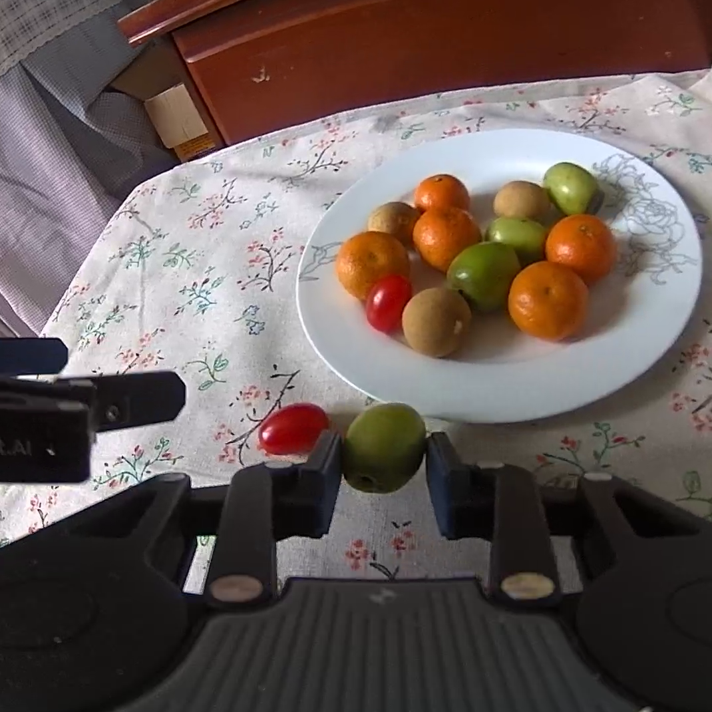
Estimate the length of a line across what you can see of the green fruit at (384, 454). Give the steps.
Real size ~ 2.5 cm
Opposite edges: (384, 404), (384, 493)
Size in the image = 493 - 404 = 89 px
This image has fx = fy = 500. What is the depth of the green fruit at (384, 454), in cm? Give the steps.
Depth = focal length * real size / size in the image = 500 * 2.5 / 89 = 14.0 cm
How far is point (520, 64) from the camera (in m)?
0.320
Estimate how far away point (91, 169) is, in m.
0.504
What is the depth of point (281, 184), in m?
0.346
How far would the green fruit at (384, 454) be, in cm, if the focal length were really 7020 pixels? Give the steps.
Depth = focal length * real size / size in the image = 7020 * 2.5 / 89 = 197.2 cm
